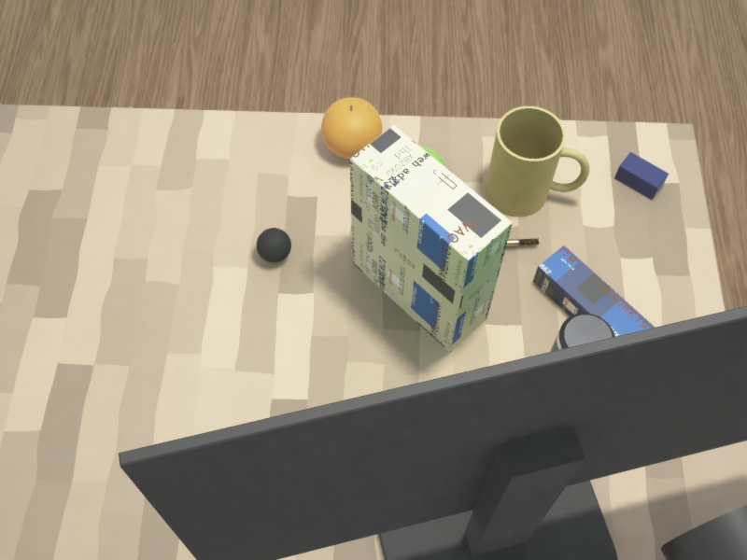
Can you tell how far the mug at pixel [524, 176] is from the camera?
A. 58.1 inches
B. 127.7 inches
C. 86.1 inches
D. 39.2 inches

D. 39.2 inches

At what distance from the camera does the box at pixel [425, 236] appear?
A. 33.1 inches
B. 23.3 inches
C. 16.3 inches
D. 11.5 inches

A. 33.1 inches

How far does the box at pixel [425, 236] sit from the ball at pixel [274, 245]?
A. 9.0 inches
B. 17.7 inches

A. 9.0 inches

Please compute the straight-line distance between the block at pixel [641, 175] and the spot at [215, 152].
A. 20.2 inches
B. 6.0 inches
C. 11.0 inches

A. 20.2 inches

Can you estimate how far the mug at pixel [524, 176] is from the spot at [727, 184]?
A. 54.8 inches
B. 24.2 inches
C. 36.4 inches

A. 54.8 inches

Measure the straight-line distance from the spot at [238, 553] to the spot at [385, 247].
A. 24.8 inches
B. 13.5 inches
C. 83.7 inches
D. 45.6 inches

B. 13.5 inches

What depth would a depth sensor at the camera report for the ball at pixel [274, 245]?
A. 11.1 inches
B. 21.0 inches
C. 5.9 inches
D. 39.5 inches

D. 39.5 inches

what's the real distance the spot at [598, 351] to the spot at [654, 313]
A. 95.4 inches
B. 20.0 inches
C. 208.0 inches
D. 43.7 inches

B. 20.0 inches

